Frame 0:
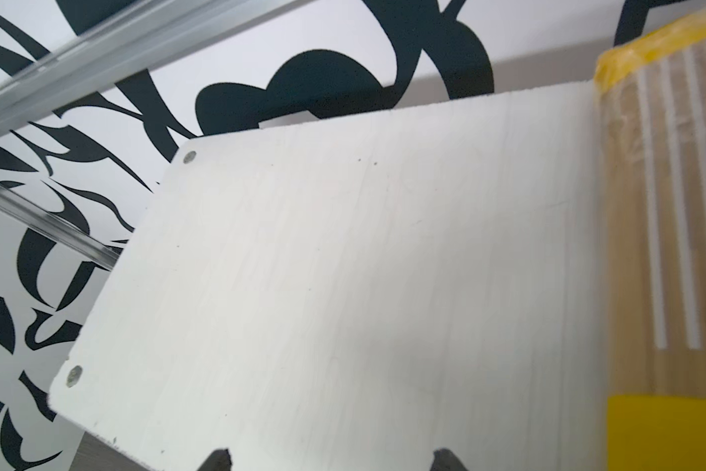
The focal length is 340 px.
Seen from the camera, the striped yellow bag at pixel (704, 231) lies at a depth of 0.085 m.
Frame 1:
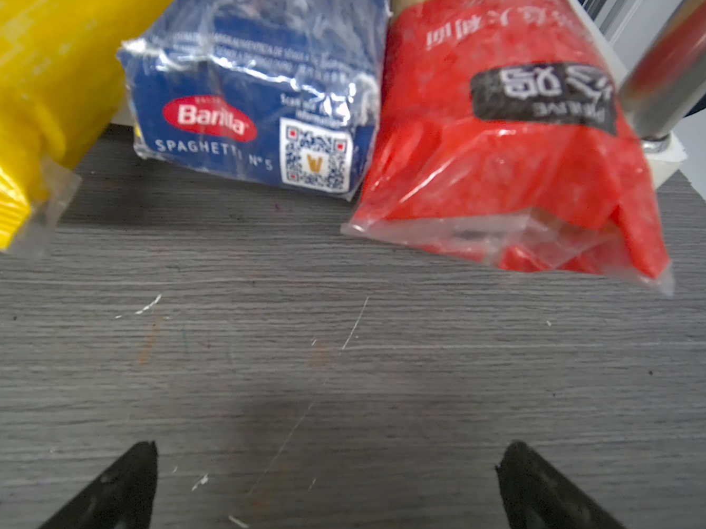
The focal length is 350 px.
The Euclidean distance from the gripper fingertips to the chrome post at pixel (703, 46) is 0.173 m.
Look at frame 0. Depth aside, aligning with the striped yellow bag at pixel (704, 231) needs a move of 0.096 m to the right and 0.059 m up.
